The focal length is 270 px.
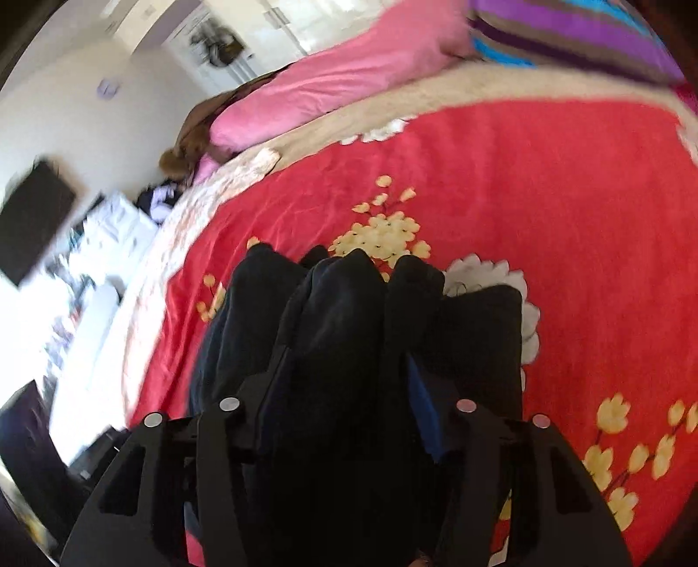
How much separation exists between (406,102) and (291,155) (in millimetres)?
263

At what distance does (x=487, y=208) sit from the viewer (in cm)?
18.5

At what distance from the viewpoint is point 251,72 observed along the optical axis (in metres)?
2.111

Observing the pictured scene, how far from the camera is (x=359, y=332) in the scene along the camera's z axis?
11.6cm

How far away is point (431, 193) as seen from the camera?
0.225 m

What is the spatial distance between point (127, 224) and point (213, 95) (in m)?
2.269

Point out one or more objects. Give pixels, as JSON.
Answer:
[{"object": "dark flat screen", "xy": [35, 218]}]

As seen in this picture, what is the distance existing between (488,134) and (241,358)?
0.305 meters

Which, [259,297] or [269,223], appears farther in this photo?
[269,223]

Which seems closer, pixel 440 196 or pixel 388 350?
pixel 388 350

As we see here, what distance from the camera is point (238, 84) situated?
2.255 meters

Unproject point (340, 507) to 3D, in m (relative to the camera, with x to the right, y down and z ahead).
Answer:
(-0.002, 0.080, 0.072)

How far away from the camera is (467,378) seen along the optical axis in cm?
10.4

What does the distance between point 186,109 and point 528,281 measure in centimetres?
328.3

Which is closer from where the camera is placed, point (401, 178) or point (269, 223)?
point (401, 178)

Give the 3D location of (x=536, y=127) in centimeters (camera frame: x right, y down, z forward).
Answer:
(20.7, -17.4, 19.7)

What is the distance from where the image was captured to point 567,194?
0.151 meters

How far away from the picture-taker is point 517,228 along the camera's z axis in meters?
0.165
